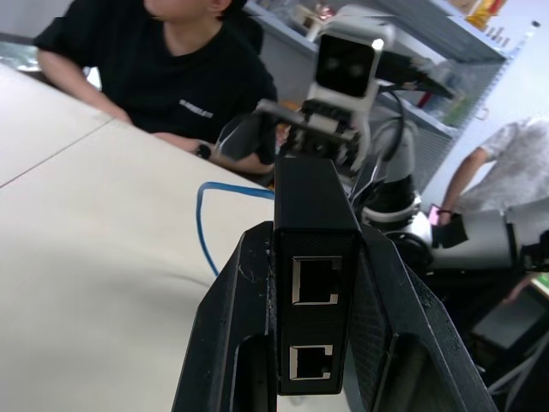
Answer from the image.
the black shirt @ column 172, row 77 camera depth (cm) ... 85.2
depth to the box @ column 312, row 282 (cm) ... 7.9
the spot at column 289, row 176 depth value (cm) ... 10.5
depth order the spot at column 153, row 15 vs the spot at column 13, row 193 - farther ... spot at column 153, row 15
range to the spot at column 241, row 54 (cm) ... 87.0
